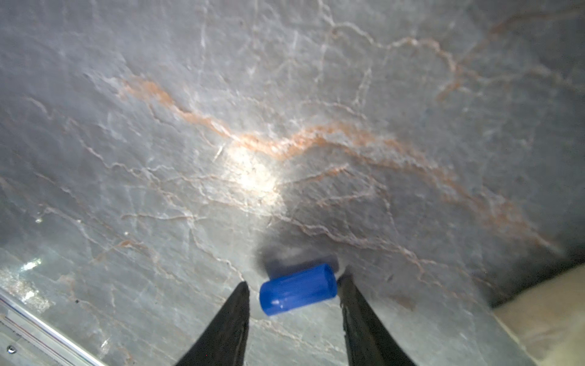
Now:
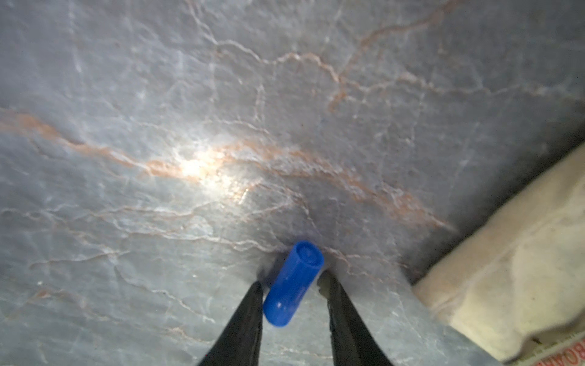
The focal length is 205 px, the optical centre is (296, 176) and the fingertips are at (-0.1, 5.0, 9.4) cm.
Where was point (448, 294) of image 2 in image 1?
[549, 325]
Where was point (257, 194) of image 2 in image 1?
[339, 179]
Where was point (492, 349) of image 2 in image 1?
out of view
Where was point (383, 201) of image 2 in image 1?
[478, 206]
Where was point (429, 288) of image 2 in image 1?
[521, 313]
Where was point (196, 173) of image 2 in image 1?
[284, 151]
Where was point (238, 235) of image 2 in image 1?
[310, 218]
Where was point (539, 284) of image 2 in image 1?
out of view
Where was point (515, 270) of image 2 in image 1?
out of view
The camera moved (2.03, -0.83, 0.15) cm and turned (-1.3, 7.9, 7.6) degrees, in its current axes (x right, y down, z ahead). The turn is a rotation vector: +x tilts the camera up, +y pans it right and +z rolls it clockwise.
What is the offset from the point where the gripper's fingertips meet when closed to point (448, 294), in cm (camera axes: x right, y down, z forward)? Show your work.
Same point in image 1: (549, 325)
Lens distortion: small
Corrected for the turn = (549, 325) rotated by (1.3, -7.9, -7.6) degrees = (499, 270)
Parallax in x = 499 - 448 = 51 px
Pixels from centre = 499 - 296 = 203 px
Depth = (focal length × move right - pixels from centre × move ahead) / parallax = (205 × 2.03 - 203 × 0.15) / 51 = (416.15 - 30.45) / 51 = 385.7 / 51 = 7.6 cm
Right of the camera ≈ 5.6 cm
Down from the camera ≈ 4.1 cm
From the fingertips = (right, down, depth) - fingertips = (5.6, 4.1, 7.6) - (-0.1, 5.0, 9.4) = (5.7, -0.9, -1.8) cm
Between the fingers? no
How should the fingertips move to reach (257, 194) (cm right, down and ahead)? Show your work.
Same point in image 1: (339, 179)
Lens distortion: small
Corrected for the turn = (339, 179) rotated by (1.3, -7.9, -7.6) degrees = (310, 171)
Parallax in x = 310 - 257 = 53 px
Pixels from centre = 310 - 296 = 14 px
Depth = (focal length × move right - pixels from centre × move ahead) / parallax = (205 × 2.03 - 14 × 0.15) / 53 = (416.15 - 2.1) / 53 = 414.05 / 53 = 7.8 cm
Right of the camera = (x - centre x) × depth / focal length = (257 - 296) × 7.8 / 205 = -1.5 cm
Down from the camera = (y - centre y) × depth / focal length = (194 - 176) × 7.8 / 205 = 0.7 cm
From the fingertips = (right, down, depth) - fingertips = (-1.5, 0.7, 7.8) - (-0.1, 5.0, 9.4) = (-1.4, -4.3, -1.6) cm
Between the fingers? no
